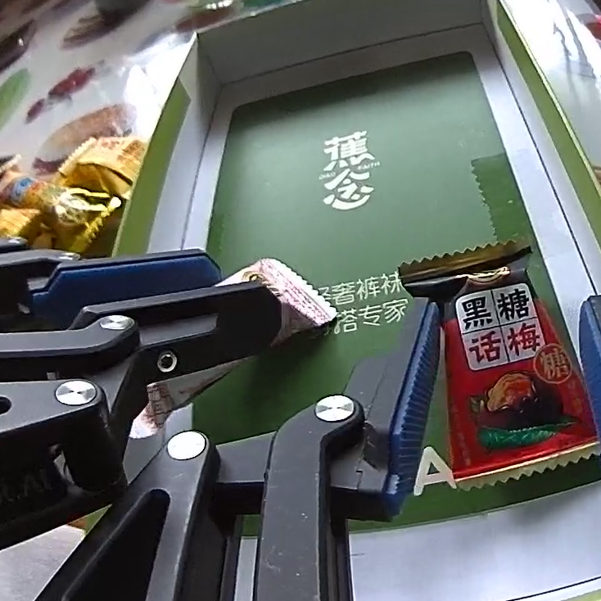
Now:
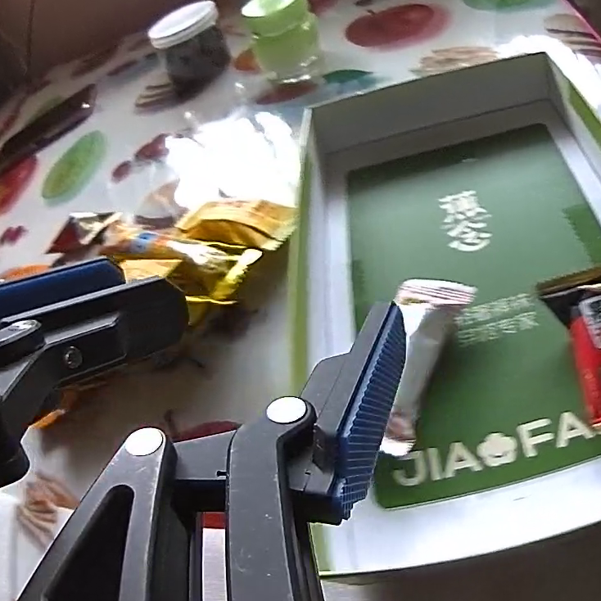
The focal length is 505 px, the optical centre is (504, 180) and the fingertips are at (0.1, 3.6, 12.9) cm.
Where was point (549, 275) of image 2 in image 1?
[430, 251]
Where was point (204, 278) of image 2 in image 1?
[62, 232]
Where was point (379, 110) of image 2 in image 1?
[276, 33]
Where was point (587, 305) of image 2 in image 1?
[463, 305]
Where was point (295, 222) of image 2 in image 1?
[143, 164]
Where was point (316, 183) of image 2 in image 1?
[189, 118]
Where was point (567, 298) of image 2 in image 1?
[440, 290]
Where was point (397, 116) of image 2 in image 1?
[298, 41]
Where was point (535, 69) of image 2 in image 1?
out of view
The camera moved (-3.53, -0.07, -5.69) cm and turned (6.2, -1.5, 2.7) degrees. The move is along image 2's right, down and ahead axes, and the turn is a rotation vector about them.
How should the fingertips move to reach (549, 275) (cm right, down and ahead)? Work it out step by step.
Same point in image 1: (430, 251)
Lens distortion: small
Corrected for the turn = (430, 251) rotated by (-6.2, 1.5, -2.7) degrees = (447, 311)
Shift in x = 447 - 549 = -102 px
Pixels from centre = 447 - 504 = -57 px
Depth = (focal length * move right - pixels from centre * move ahead) / shift = (505 * (-3.53) - (-57) * (-5.69)) / (-102) = (-1782.65 - 324.33) / (-102) = -2106.98 / (-102) = 20.7 cm
Right of the camera = (x - centre x) * depth / focal length = (549 - 504) * 20.7 / 505 = 1.8 cm
Down from the camera = (y - centre y) * depth / focal length = (275 - 180) * 20.7 / 505 = 3.9 cm
Offset = (right, down, depth) - fingertips = (1.8, 3.9, 20.7) - (0.1, 3.6, 12.9) = (1.7, 0.3, 7.8) cm
Between the fingers? no
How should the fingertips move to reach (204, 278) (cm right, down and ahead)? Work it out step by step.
Same point in image 1: (62, 232)
Lens distortion: too large to triangulate
Estimated depth: about 20.9 cm
Right of the camera: about -14.4 cm
Down from the camera: about 4.7 cm
Offset = (right, down, depth) - fingertips = (-14.4, 4.7, 20.9) - (0.1, 3.6, 12.9) = (-14.5, 1.1, 8.0) cm
Between the fingers? no
